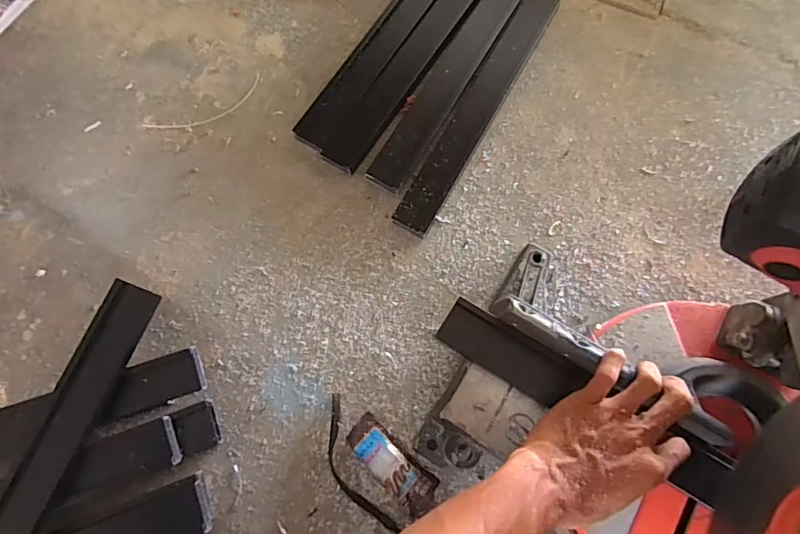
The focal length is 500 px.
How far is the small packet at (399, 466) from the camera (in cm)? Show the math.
Opposite edges: (355, 423), (432, 508)
True size ≈ 11.7 cm
Size in pixels = sqrt((432 - 355)^2 + (508 - 423)^2) = 115 px
Distance = focal length * true size / size in pixels = 500 * 11.7 / 115 = 50.9 cm
